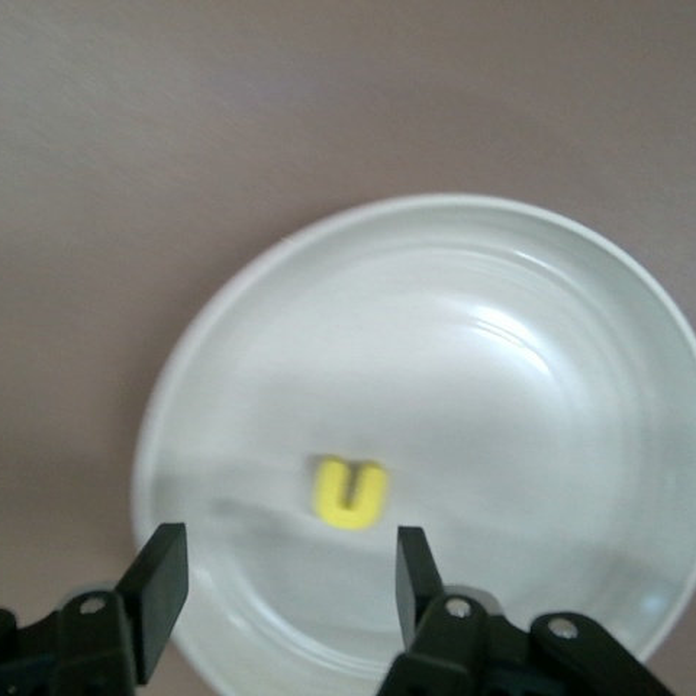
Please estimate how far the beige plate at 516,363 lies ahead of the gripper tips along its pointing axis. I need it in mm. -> 45 mm
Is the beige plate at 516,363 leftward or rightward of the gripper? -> right
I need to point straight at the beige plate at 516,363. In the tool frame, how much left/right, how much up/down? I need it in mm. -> right by 79 mm, up by 50 mm
